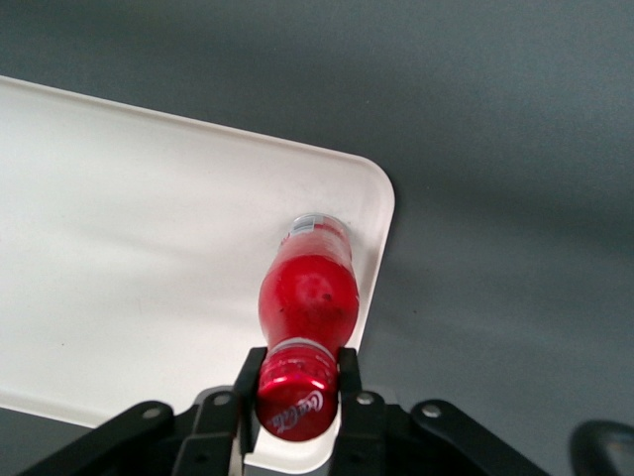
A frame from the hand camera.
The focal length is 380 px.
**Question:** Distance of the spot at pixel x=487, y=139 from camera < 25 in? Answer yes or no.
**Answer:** yes

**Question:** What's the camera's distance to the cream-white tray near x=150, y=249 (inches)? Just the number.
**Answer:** 12.1

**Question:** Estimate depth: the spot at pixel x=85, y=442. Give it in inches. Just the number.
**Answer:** 3.6

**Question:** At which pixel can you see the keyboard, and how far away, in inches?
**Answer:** not in this picture

